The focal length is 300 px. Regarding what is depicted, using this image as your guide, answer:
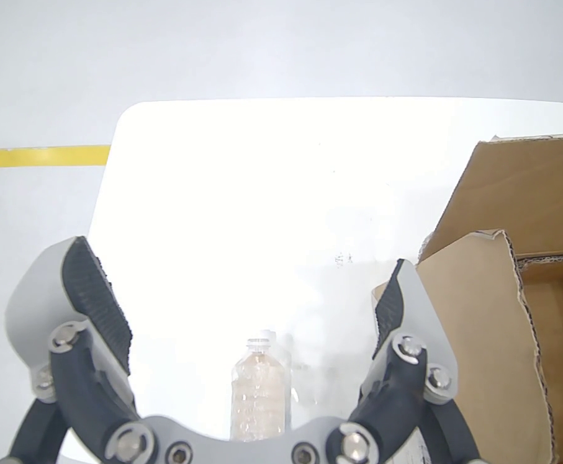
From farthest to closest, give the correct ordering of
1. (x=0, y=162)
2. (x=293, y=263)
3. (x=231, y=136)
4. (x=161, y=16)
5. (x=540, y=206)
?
(x=161, y=16) > (x=0, y=162) > (x=231, y=136) > (x=293, y=263) > (x=540, y=206)

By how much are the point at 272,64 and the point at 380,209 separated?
1.124 m

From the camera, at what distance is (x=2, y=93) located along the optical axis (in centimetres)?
134.7

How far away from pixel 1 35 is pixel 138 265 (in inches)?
83.27

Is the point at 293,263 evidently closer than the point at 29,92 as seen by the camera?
Yes

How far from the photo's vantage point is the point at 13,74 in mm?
1381

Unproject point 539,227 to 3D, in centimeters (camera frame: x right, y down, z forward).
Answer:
(20.0, -0.3, 24.3)

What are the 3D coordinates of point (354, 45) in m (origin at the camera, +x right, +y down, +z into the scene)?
(0.314, -0.804, 1.335)

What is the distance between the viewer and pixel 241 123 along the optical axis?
0.511m

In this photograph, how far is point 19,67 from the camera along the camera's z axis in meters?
1.394

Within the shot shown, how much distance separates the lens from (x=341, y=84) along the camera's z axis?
1.274m

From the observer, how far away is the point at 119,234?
0.452 metres

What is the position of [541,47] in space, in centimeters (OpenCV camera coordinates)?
(111.6, -79.1, 132.2)

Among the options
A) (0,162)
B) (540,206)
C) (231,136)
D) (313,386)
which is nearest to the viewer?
(540,206)

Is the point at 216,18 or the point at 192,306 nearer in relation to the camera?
the point at 192,306

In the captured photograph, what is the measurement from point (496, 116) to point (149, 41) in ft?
4.988

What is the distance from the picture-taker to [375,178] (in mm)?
472

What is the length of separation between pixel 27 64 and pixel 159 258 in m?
1.764

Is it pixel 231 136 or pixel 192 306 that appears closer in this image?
pixel 192 306

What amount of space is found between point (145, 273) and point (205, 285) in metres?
0.097

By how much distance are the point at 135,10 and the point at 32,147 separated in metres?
0.889

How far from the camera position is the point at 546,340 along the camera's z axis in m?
0.390

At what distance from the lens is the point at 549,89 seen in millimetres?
1256
